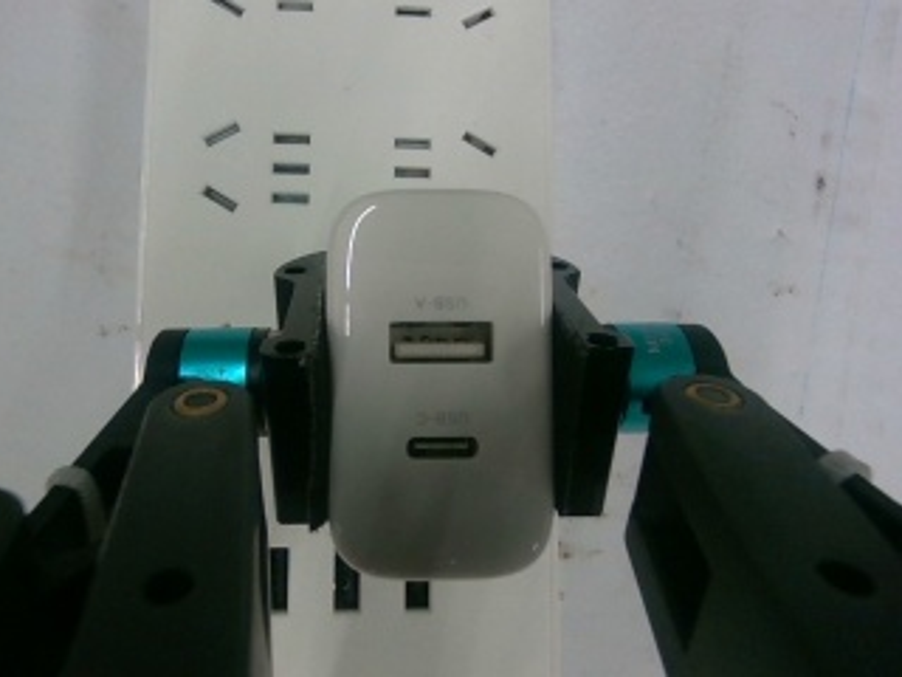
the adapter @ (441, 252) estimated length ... 2.3 inches
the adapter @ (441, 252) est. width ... 1.3 inches
